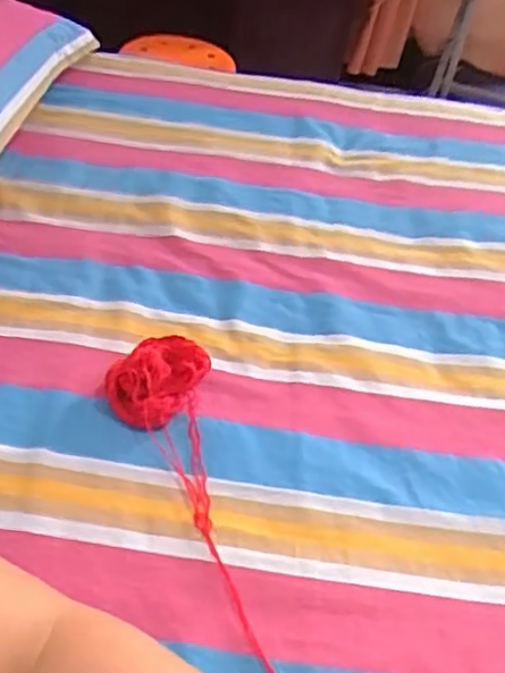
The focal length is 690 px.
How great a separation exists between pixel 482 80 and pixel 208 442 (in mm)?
2060

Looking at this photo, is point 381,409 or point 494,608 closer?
point 494,608

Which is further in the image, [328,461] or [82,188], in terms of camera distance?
[82,188]

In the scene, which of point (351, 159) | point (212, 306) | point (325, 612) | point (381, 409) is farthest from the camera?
point (351, 159)

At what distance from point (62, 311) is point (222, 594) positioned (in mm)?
333

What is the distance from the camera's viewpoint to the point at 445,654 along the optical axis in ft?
1.684

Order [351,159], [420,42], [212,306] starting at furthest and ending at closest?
[420,42]
[351,159]
[212,306]

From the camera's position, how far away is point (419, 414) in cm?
67.6

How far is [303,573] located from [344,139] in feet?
2.225

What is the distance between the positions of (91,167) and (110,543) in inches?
21.31

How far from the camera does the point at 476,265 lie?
0.855 m

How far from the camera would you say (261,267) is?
81.3 cm

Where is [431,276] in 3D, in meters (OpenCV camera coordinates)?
(0.215, -0.072, 0.848)

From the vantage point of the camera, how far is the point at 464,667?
0.507 meters

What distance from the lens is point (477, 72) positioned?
2222 mm

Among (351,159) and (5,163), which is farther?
(351,159)

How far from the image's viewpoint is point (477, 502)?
61.0 cm

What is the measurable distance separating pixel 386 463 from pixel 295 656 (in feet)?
0.646

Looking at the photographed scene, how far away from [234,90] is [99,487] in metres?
0.780

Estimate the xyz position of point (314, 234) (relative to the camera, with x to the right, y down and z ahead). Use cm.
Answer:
(7.6, -12.5, 85.9)

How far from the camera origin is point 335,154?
39.46 inches

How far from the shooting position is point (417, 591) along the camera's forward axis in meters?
0.548

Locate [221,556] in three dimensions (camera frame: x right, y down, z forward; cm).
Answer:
(-2.4, 17.2, 53.8)
